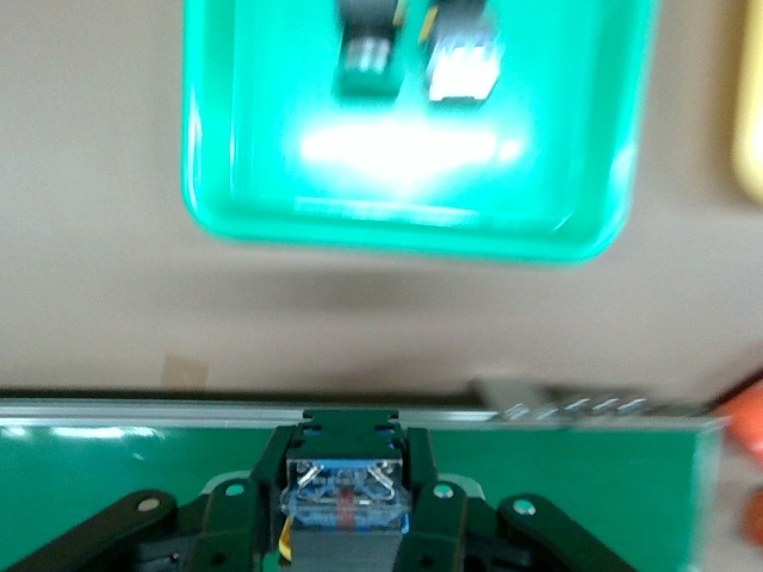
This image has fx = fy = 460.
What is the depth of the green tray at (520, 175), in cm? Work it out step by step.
True span ≈ 25.4 cm
Edge pixels: (184, 131), (637, 131)
Span in pixels = 637 − 184 = 453 px
Depth = focal length × true span / span in pixels = 460 × 25.4 / 453 = 25.8 cm
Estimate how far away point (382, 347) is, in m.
0.30
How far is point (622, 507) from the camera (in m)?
0.24
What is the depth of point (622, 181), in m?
0.26
